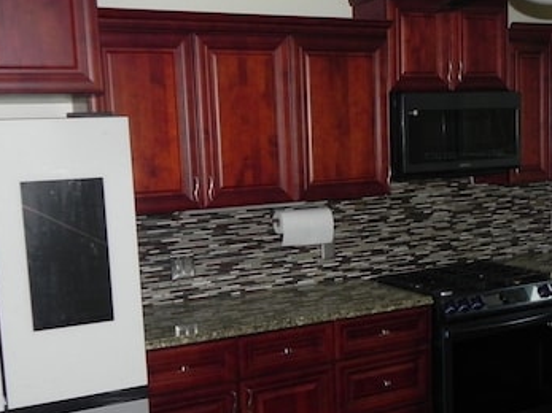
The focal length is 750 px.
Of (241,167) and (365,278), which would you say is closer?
(241,167)

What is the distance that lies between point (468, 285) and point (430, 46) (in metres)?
1.17

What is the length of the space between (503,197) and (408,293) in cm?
119

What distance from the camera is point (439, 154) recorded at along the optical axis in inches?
144

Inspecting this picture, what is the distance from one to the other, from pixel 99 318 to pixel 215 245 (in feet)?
3.58

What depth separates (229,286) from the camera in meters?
3.60

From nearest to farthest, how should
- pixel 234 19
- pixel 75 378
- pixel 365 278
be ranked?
pixel 75 378, pixel 234 19, pixel 365 278

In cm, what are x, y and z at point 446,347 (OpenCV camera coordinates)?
(78, 65, 340)

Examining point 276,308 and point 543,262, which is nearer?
point 276,308

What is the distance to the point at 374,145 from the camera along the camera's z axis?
359cm

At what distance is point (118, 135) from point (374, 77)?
1480 mm

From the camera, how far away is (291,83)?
133 inches

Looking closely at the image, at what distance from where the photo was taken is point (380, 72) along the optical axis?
11.8 feet

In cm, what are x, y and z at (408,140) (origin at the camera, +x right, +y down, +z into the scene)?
(63, -31, 358)

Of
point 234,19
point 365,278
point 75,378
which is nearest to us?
point 75,378

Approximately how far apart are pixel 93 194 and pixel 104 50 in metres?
0.78

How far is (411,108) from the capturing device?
358cm

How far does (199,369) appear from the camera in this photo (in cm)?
297

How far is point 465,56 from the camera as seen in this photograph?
3748 mm

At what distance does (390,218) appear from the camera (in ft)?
13.1

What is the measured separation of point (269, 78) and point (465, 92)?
1.03 m

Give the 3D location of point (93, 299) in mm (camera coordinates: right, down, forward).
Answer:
(-609, 311, 2505)
